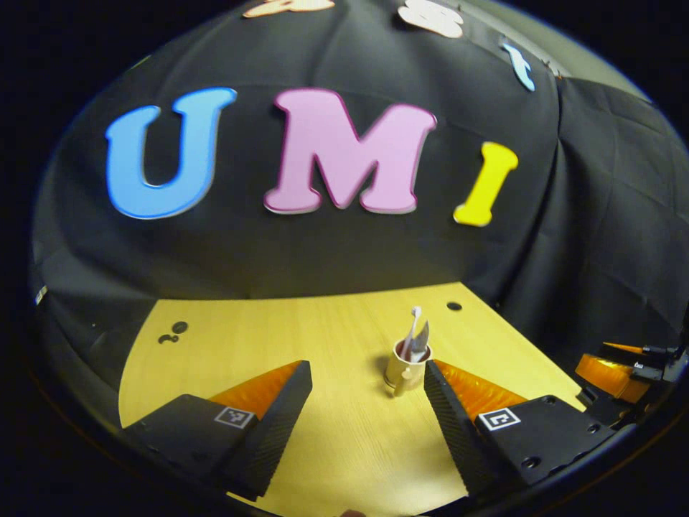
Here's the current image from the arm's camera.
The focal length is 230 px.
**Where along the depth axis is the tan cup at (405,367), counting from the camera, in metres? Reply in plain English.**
The range from the camera to the tan cup at (405,367) is 0.361 m.

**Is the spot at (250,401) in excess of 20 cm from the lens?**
No

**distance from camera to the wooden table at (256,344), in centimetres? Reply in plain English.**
The distance from the camera to the wooden table at (256,344) is 52.5 cm.

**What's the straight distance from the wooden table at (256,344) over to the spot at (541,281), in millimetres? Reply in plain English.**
Measured in 3D, the distance from the wooden table at (256,344) to the spot at (541,281) is 1083 mm.

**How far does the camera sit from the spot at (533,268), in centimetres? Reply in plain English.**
The camera sees the spot at (533,268) at a depth of 69.8 cm.

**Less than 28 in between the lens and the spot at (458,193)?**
Yes

